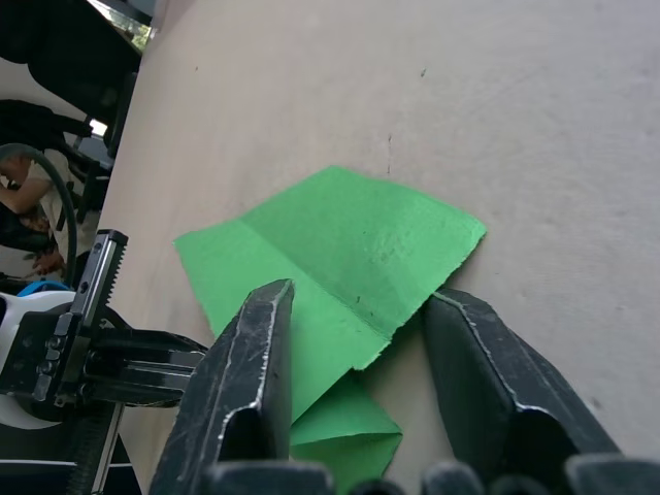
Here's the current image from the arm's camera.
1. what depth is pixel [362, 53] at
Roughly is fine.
Roughly 6 inches
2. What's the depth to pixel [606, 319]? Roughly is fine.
Roughly 3 inches
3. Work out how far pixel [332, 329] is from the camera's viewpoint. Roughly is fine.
Roughly 4 inches
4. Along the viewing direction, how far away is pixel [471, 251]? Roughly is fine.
Roughly 4 inches
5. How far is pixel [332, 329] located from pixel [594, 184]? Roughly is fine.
Roughly 3 inches
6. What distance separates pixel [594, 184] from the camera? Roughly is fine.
Roughly 3 inches
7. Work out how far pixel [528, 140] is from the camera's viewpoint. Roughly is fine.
Roughly 4 inches
